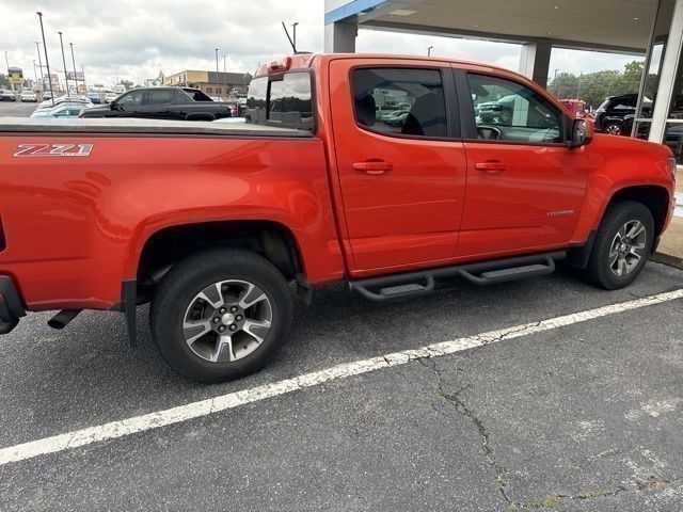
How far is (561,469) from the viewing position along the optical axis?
2377 millimetres

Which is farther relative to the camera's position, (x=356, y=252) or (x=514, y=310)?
(x=514, y=310)

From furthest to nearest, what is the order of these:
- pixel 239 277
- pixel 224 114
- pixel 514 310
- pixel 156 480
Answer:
pixel 224 114
pixel 514 310
pixel 239 277
pixel 156 480

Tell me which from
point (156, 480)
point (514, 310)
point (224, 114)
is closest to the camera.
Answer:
point (156, 480)

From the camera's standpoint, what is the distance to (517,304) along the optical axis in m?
4.33

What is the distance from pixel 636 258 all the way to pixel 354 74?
3263 millimetres

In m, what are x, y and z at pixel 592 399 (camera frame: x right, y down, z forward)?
(1.47, 0.84, 2.95)

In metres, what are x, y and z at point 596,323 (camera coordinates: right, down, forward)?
(2.00, 0.53, 3.95)

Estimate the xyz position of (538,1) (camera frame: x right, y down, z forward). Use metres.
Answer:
(5.81, -7.51, 14.86)

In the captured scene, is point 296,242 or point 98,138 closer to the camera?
point 98,138

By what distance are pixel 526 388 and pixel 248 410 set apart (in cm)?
166

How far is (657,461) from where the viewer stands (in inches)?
95.7

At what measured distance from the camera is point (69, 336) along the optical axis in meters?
3.68

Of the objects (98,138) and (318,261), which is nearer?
(98,138)

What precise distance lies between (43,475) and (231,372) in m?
1.06

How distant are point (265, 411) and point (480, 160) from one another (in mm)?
2202

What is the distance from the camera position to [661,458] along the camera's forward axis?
246 cm

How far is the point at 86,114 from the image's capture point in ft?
50.5

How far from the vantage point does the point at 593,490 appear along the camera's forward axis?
225cm

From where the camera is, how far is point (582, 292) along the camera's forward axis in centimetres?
458

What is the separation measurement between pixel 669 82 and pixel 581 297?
866 centimetres

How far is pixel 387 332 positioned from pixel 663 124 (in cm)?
1028

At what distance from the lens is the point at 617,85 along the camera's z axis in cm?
5272
